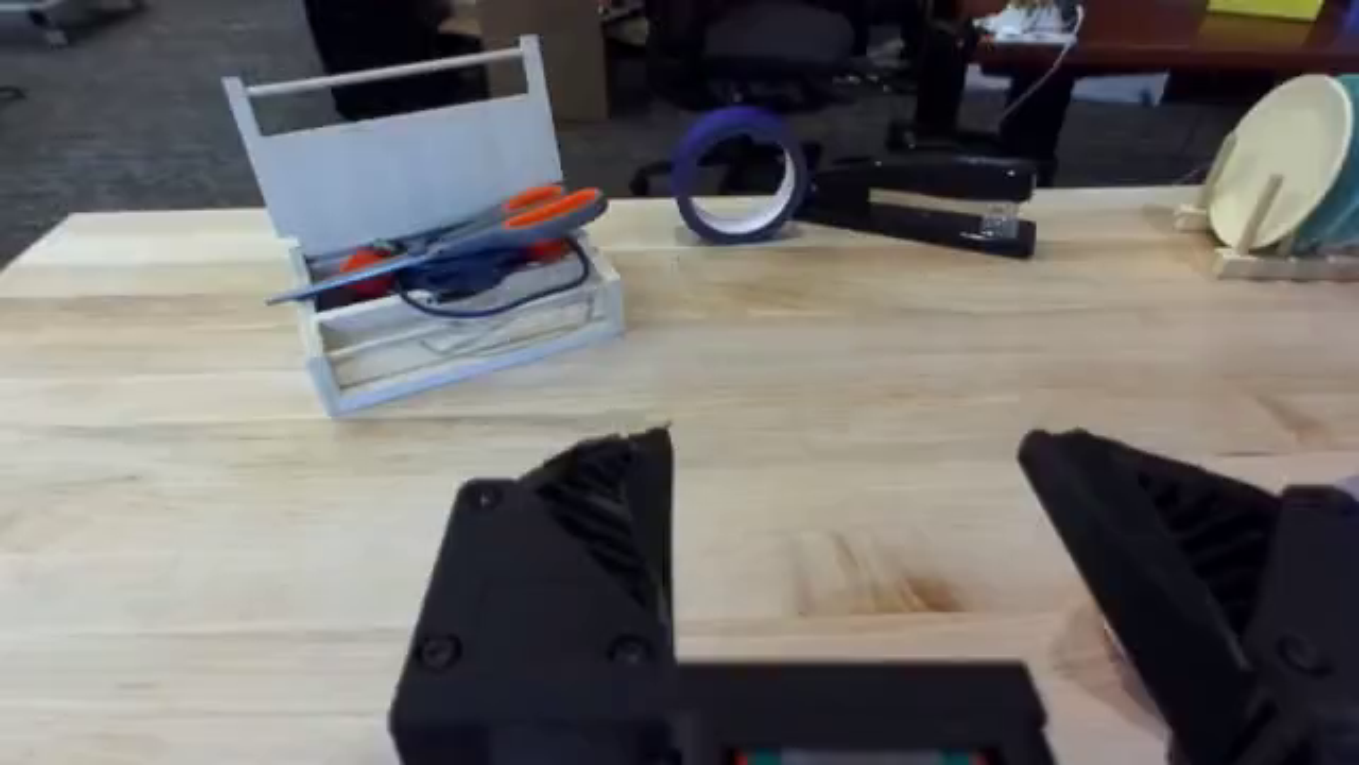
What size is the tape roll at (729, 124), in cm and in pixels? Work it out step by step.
Actual span ≈ 9.8 cm
Edge pixels: (722, 108), (755, 240)
Apparent span = √((755 − 722)² + (240 − 108)²) = 136 px
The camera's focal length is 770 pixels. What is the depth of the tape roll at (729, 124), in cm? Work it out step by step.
Depth = focal length × actual span / apparent span = 770 × 9.8 / 136 = 55.5 cm
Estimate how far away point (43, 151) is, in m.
3.176
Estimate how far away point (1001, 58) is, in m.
1.332
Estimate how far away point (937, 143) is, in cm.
298.2
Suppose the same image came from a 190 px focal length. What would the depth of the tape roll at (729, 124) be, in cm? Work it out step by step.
Depth = focal length × actual span / apparent span = 190 × 9.8 / 136 = 13.7 cm
